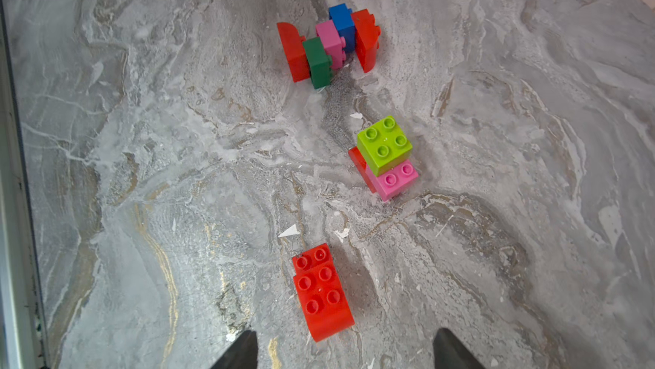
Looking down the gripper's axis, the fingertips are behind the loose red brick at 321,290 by 76 millimetres.
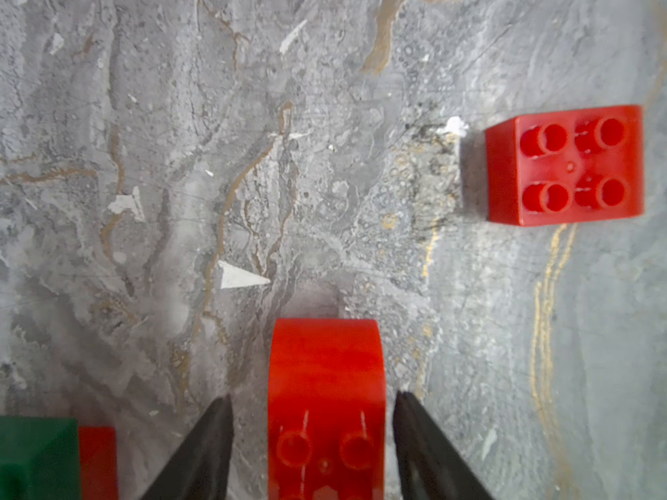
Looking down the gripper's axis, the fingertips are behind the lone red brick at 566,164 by 35 millimetres.
